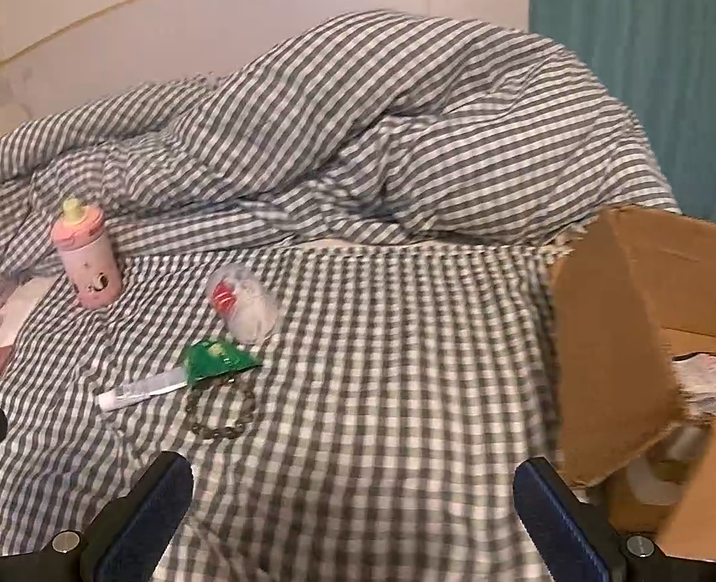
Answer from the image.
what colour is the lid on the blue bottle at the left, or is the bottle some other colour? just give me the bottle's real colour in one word pink
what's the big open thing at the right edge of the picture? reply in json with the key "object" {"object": "cardboard box"}
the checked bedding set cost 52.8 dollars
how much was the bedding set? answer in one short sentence the bedding set cost 52.8 dollars.
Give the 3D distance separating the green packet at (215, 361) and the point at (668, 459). ~0.389 metres
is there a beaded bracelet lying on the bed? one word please yes
